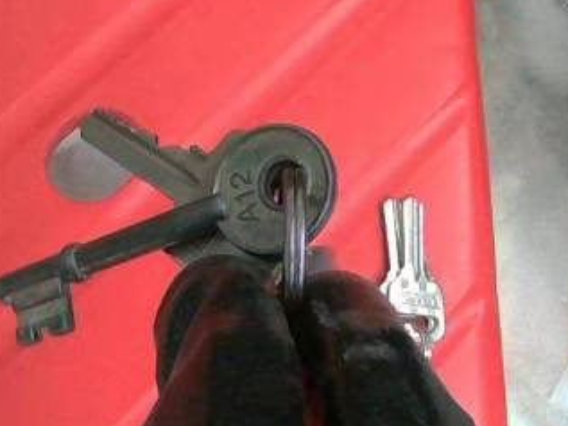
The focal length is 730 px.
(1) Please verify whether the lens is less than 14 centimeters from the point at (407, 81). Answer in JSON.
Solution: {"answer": false}
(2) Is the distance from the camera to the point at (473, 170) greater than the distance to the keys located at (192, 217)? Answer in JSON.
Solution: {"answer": true}
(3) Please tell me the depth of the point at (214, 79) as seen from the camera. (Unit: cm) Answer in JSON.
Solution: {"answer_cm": 26.0}
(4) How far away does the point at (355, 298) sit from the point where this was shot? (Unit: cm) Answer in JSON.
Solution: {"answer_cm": 8.5}
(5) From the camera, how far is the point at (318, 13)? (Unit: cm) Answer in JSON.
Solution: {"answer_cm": 27.1}
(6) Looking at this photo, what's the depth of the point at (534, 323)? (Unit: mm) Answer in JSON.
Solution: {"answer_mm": 724}
